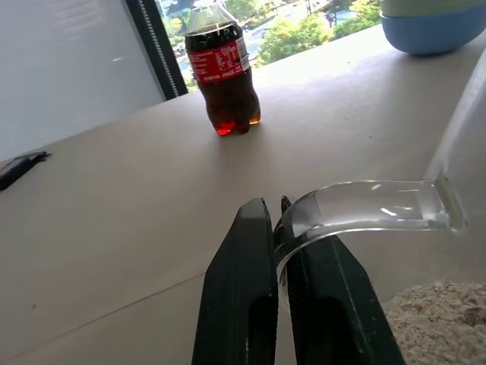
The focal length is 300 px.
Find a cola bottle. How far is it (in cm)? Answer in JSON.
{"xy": [215, 42], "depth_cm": 27.9}
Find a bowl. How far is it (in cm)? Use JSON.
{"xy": [411, 41], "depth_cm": 36.4}
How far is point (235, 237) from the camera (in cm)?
7.3
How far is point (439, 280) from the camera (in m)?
0.129
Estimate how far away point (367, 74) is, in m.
0.380
